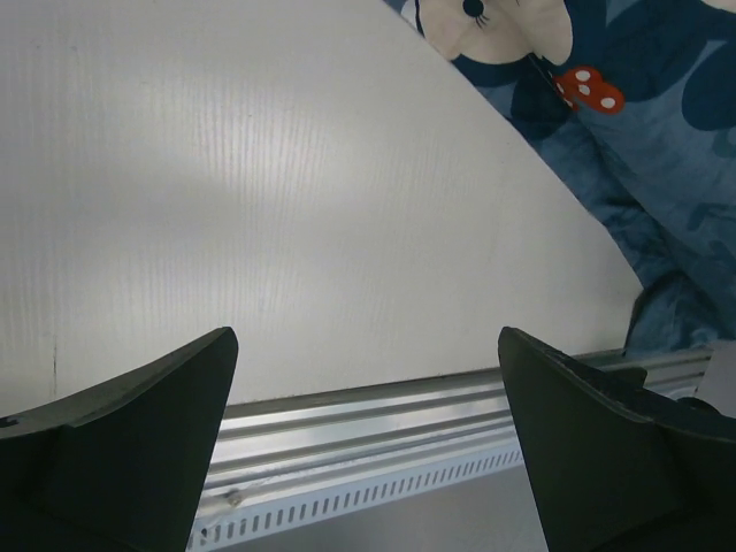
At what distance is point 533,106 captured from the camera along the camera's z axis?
1.180ft

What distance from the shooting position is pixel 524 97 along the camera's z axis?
352mm

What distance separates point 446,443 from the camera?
1.553 ft

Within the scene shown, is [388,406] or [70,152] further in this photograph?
[388,406]

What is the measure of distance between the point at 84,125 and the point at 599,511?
27.9 centimetres

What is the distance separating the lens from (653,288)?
1.794ft

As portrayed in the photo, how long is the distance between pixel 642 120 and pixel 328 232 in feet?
0.76

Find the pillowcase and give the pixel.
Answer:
[656, 138]

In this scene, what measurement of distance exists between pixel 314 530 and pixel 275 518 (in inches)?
2.25

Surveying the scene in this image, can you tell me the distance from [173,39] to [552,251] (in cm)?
36.8

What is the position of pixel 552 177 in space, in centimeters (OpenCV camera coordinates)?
(17.4, -10.0, 41.3)

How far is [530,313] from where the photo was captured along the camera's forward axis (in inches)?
18.19

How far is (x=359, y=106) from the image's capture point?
311 millimetres

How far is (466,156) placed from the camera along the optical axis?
0.37m

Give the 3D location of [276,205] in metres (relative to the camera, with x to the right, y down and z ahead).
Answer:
(-0.060, -0.054, 0.306)

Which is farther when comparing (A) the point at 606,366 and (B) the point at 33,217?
(A) the point at 606,366

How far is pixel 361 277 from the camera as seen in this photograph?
14.14 inches

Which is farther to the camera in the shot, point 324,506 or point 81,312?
point 324,506
